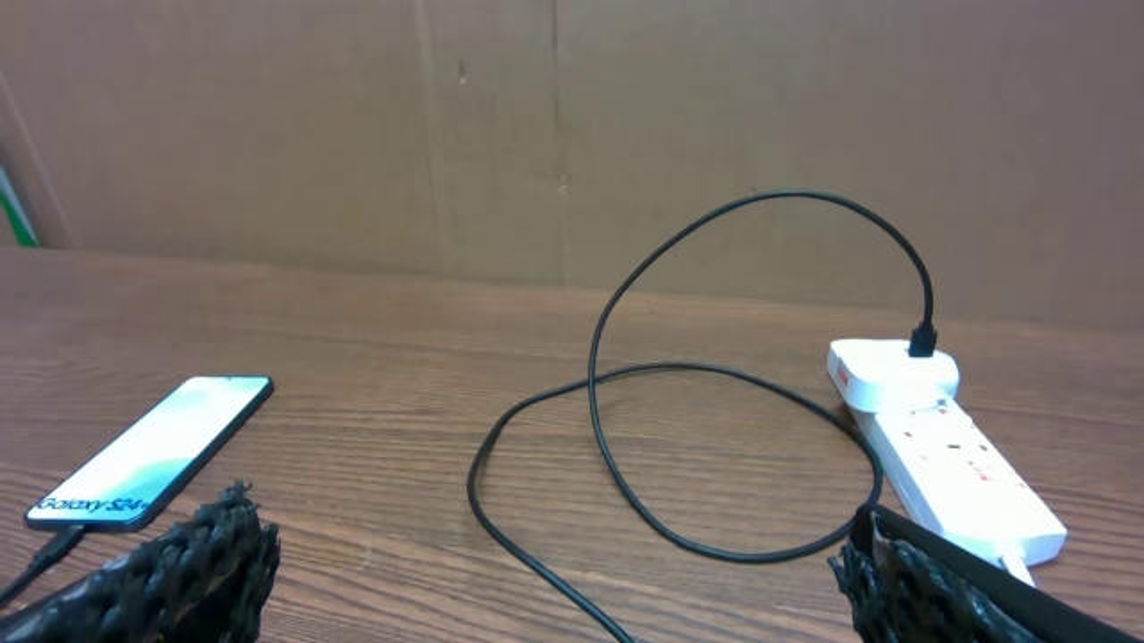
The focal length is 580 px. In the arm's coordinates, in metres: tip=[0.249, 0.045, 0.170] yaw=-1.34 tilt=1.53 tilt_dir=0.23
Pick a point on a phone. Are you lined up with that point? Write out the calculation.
Phone: at (154, 452)
Going straight down, the gripper lands: below the image
Error right in the image: about -0.288 m
Error up in the image: about 0.240 m
Image right, in the arm's axes = (cos(yaw), sin(yaw)) = (cos(-1.34), sin(-1.34)) = (0.229, -0.973)
Image up, in the arm's axes = (-sin(yaw), cos(yaw)) = (0.973, 0.229)
Move = error right * image right + error up * image up = -0.288 * (0.229, -0.973) + 0.240 * (0.973, 0.229) = (0.168, 0.335) m
Target = tip + move = (0.249, 0.045) + (0.168, 0.335) = (0.417, 0.380) m
Length of the move = sqrt(0.168^2 + 0.335^2) = 0.375 m
Lined up (within 0.02 m)? 0.375 >= 0.02, so no
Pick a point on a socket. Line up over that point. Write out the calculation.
Socket: at (946, 454)
Going straight down, the gripper lands: below the image
Error right in the image: about 0.221 m
Error up in the image: about 0.201 m
Image right, in the arm's axes = (cos(yaw), sin(yaw)) = (cos(-1.34), sin(-1.34)) = (0.229, -0.973)
Image up, in the arm's axes = (-sin(yaw), cos(yaw)) = (0.973, 0.229)
Move = error right * image right + error up * image up = 0.221 * (0.229, -0.973) + 0.201 * (0.973, 0.229) = (0.246, -0.169) m
Target = tip + move = (0.249, 0.045) + (0.246, -0.169) = (0.495, -0.124) m
Length of the move = sqrt(0.246^2 + (-0.169)^2) = 0.298 m
Lined up before the move (within 0.02 m)? 0.298 >= 0.02, so no
